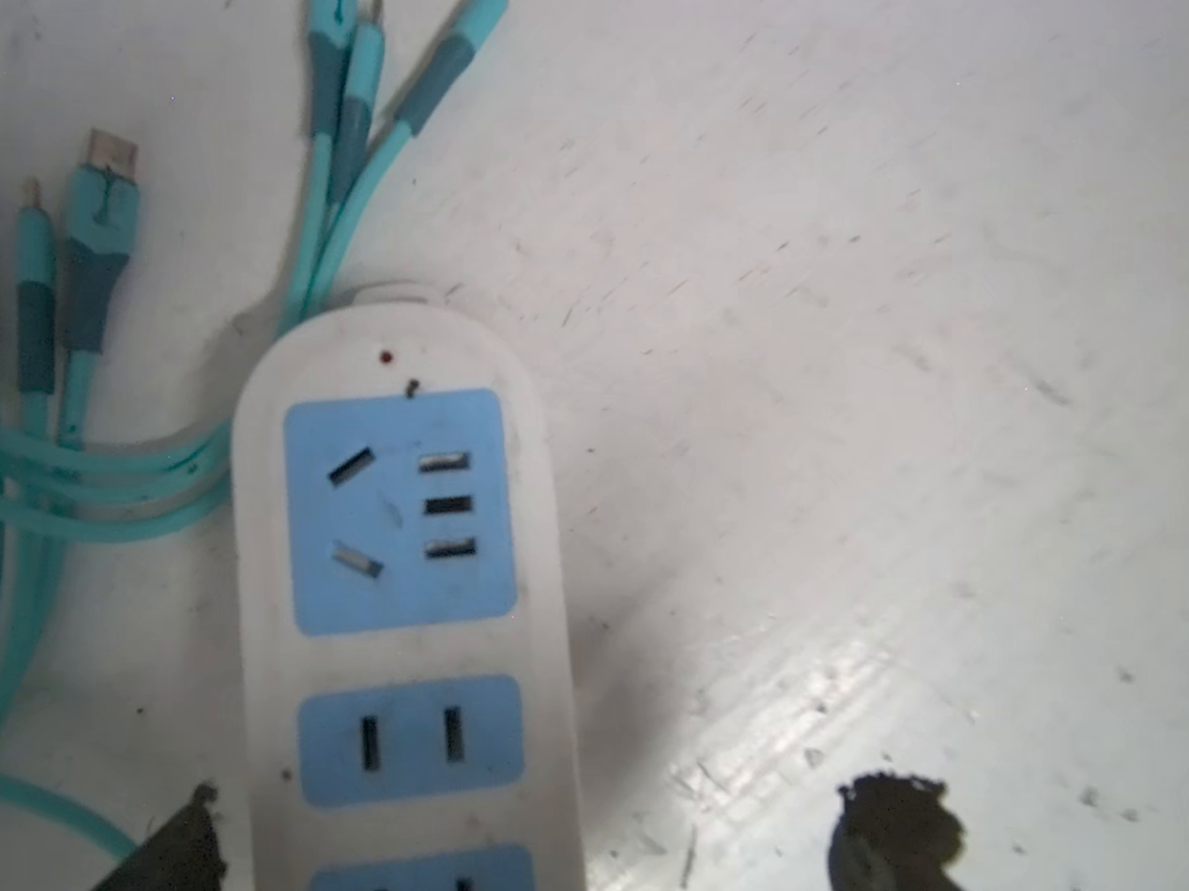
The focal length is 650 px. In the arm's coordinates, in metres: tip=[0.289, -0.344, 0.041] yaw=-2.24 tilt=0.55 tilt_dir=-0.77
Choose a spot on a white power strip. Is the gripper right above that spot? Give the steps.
White power strip: pixel (402, 659)
Spot straight below the gripper: (512, 823)
Offset right in the picture ≈ -0.016 m
Offset up in the picture ≈ 0.024 m
Picture right, in the arm's axes = (cos(yaw), sin(yaw)) = (cos(-2.24), sin(-2.24)) = (-0.620, -0.784)
Picture up, in the arm's axes = (-sin(yaw), cos(yaw)) = (0.784, -0.620)
Move = offset right × picture right + offset up × picture up = -0.016 × (-0.620, -0.784) + 0.024 × (0.784, -0.620) = (0.029, -0.002) m
Target = tip + move = (0.289, -0.344) + (0.029, -0.002) = (0.318, -0.346) m
Distance to move = √(0.029² + (-0.002)²) = 0.029 m
Lined up (within 0.02 m)? 0.029 ≥ 0.02, so no
